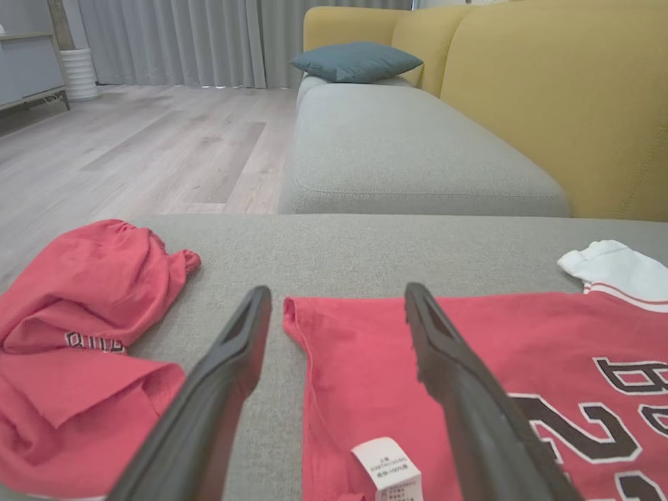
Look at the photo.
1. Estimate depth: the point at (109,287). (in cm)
24.8 cm.
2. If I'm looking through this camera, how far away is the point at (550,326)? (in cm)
25.3 cm.
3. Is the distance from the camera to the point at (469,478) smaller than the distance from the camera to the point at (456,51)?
Yes.
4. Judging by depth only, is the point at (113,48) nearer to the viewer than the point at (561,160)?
No.
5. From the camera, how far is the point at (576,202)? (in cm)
68.6 cm.
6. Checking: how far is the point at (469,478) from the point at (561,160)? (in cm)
84.8 cm.
